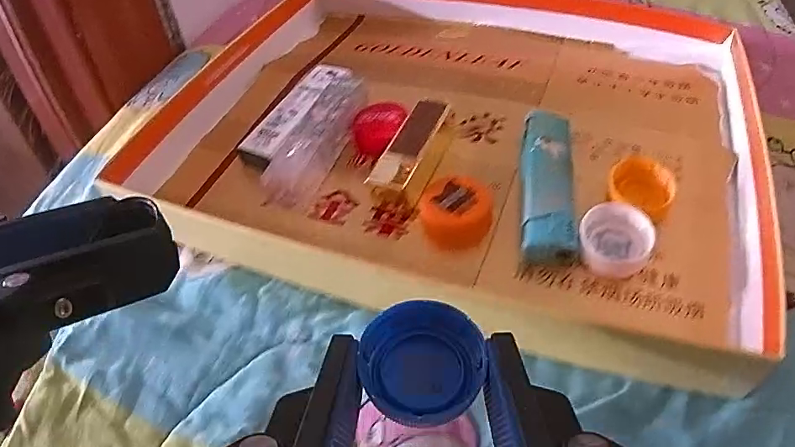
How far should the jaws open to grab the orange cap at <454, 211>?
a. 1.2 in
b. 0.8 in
a. 1.2 in
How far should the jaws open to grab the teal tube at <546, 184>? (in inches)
0.9 in
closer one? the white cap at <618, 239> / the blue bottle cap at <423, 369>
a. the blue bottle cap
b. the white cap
a. the blue bottle cap
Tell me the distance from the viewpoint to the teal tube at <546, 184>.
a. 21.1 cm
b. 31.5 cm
a. 21.1 cm
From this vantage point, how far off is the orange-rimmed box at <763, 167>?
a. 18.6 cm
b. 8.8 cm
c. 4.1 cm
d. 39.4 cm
a. 18.6 cm
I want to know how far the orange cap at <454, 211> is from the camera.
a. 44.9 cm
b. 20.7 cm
b. 20.7 cm
